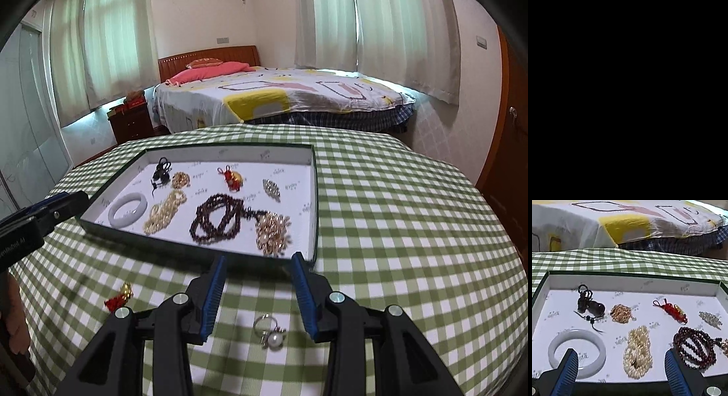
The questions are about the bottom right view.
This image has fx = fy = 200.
Prompt: What's the camera depth reading for the spot at column 653, row 383? No need to be exact. Write numbers in words.
Response: seventeen centimetres

Prompt: I want to know how far the spot at column 566, row 249 is from the camera. No need to be exact. Write numbers in words.
Response: sixty-six centimetres

Prompt: Can you see whether the spot at column 609, row 392 or the spot at column 725, row 240 is farther from the camera?
Response: the spot at column 725, row 240

Prompt: Could you work out the distance between the spot at column 710, row 283 and the spot at column 725, row 240? No need to be exact. Write numbers in words.
Response: one hundred fifty-four centimetres

Prompt: Is the spot at column 710, row 283 or the spot at column 648, row 203 the nearer one?
Response: the spot at column 710, row 283

Prompt: What's the camera depth reading for the spot at column 553, row 304? No need to be exact. Write numbers in words.
Response: thirty centimetres

